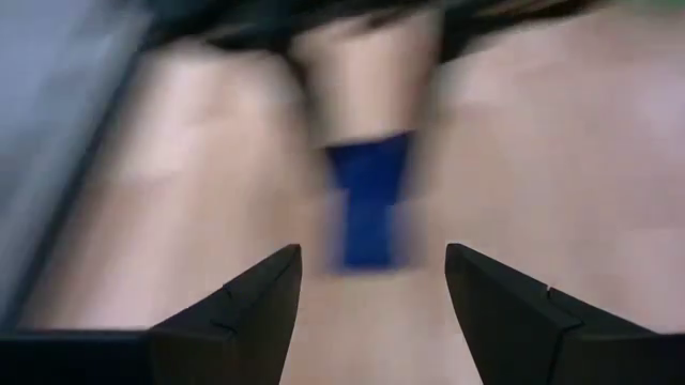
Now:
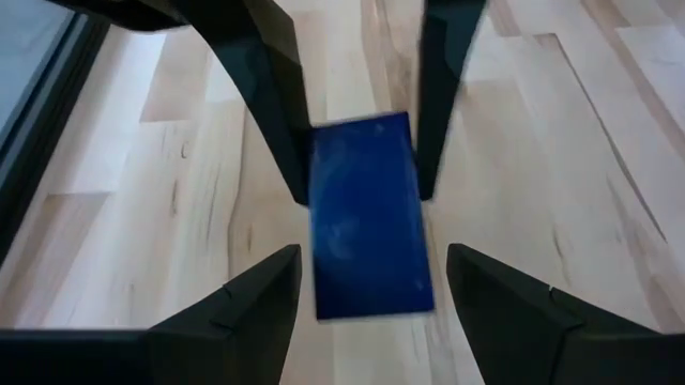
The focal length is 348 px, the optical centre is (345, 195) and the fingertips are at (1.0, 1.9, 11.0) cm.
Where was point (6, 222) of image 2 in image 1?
[66, 209]
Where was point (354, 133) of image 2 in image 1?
[366, 147]
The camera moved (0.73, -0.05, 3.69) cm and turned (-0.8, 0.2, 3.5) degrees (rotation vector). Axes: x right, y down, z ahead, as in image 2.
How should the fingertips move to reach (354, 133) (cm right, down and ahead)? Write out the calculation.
Same point in image 1: (366, 147)
Lens distortion: small
Without the rotation = (366, 147) rotated by (0.8, -0.2, -3.5) degrees = (362, 141)
Shift in x = 362 - 354 = 8 px, too small to triangulate
Estimated depth ≈ 11.1 cm
Right of the camera = (x - centre x) × depth / focal length = (354 - 345) × 11.1 / 348 = 0.3 cm
Down from the camera = (y - centre y) × depth / focal length = (133 - 195) × 11.1 / 348 = -2.0 cm
From the fingertips = (right, down, depth) - fingertips = (0.3, -2.0, 11.1) - (1.0, 1.9, 11.0) = (-0.7, -3.9, 0.1) cm
Would the fingertips close on that exact spot? no
